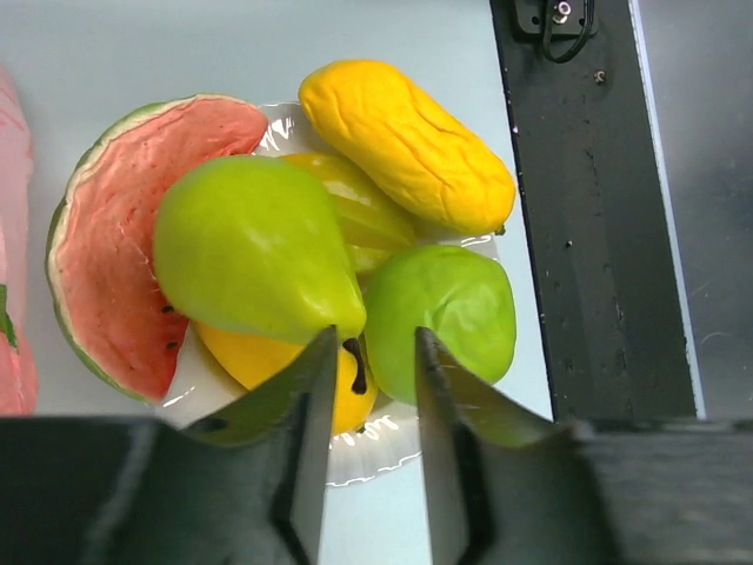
Input: I wonder which is closer to the gripper fingertips, the apple at (x=441, y=312) or the watermelon slice at (x=112, y=224).
Output: apple
